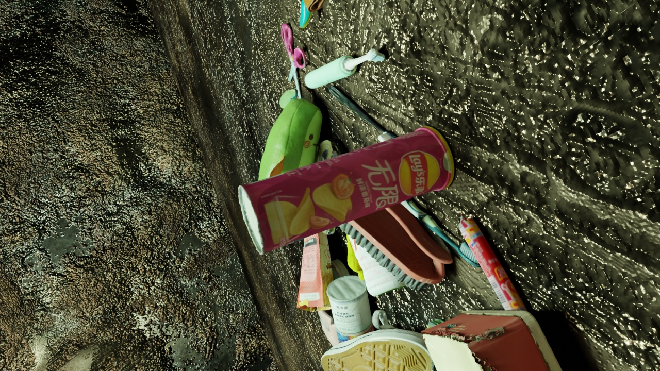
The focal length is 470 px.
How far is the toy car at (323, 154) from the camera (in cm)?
76.0
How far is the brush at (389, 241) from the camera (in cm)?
56.4
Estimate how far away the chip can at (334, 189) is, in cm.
47.7
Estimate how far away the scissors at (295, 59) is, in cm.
80.8
